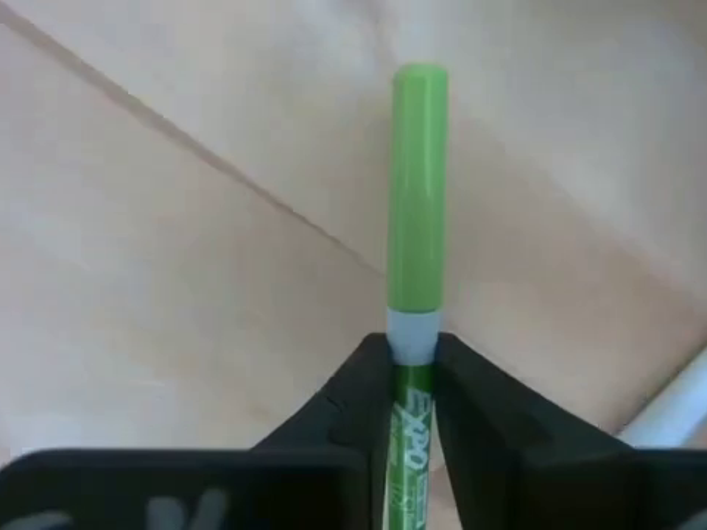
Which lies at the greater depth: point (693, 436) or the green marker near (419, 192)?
point (693, 436)
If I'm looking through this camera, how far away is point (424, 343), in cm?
about 9.4 cm
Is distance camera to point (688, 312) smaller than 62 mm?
no
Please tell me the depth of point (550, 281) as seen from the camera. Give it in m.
about 0.120 m
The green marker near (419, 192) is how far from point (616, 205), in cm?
about 6.0 cm
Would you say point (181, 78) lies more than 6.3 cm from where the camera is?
yes
